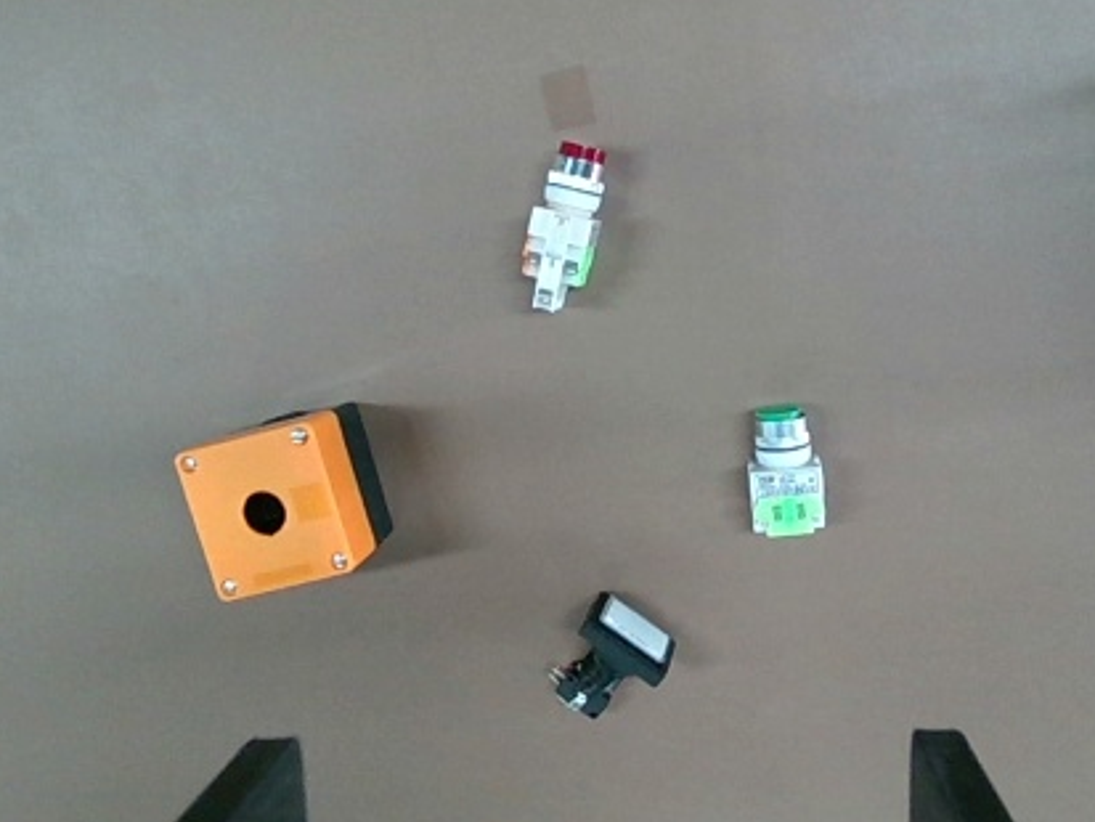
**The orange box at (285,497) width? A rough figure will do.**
Around 9 centimetres across.

